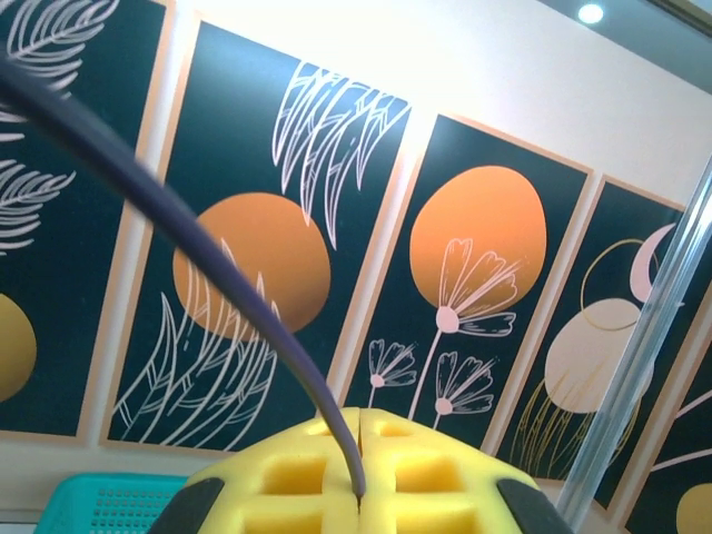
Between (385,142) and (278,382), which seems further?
(278,382)

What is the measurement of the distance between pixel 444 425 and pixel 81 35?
815mm

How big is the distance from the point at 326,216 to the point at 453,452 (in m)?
0.600

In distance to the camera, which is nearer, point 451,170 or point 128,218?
point 128,218

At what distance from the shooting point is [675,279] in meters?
0.841

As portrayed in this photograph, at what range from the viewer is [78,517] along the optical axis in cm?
57.8

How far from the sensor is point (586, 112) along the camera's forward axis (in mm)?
731

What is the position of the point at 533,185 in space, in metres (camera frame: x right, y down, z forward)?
(0.303, -0.142, 0.739)

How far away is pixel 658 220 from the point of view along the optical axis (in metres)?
0.831

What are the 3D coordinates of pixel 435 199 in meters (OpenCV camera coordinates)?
(0.130, -0.111, 0.699)

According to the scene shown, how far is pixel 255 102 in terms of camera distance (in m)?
0.594

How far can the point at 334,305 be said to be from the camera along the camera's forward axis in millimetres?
700

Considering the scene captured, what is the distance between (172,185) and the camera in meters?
0.593

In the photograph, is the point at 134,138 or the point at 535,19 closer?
the point at 134,138

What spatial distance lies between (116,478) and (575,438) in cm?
86.5

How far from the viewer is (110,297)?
0.608 m

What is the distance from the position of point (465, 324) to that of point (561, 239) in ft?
0.753
